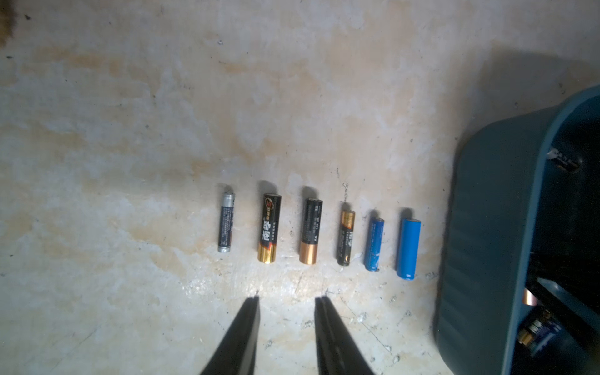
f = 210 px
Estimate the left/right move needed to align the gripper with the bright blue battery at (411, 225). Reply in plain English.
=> Looks like 9.9 cm right.
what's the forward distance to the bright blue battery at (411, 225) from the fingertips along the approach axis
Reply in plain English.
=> Estimated 8.1 cm.
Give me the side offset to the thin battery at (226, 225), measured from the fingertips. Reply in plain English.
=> 5.0 cm left, approximately.
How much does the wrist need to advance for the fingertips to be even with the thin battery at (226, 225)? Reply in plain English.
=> 6.5 cm along the approach axis.
